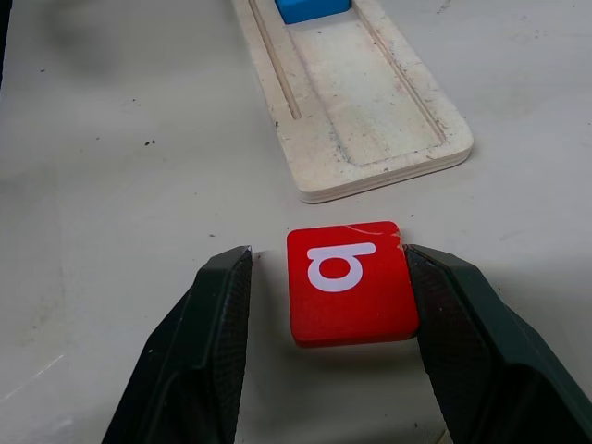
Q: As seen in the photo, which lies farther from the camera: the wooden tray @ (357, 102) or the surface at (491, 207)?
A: wooden tray @ (357, 102)
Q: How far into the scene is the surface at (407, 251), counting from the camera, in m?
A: 0.101
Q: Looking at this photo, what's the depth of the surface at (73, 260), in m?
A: 0.118
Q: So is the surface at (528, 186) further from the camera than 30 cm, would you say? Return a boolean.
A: false
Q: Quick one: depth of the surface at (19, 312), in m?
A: 0.111
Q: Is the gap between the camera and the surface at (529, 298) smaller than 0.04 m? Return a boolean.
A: false
